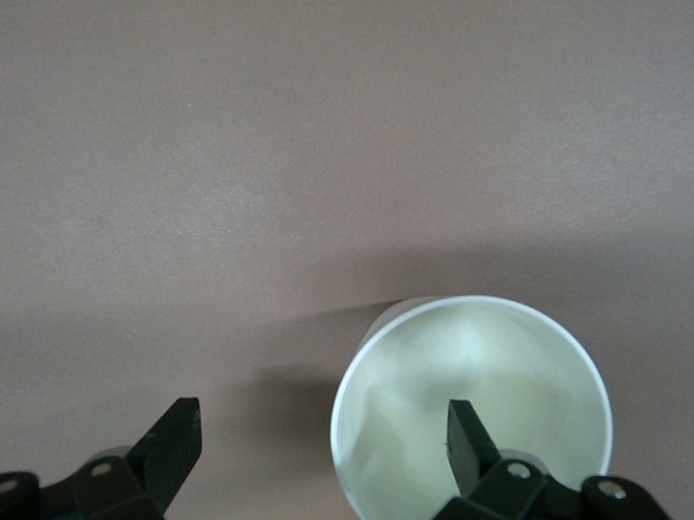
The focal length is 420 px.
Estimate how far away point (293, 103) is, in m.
0.19
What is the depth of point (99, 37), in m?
0.19
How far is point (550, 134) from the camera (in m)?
0.19
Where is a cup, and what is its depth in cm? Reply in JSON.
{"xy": [488, 351], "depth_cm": 19.0}
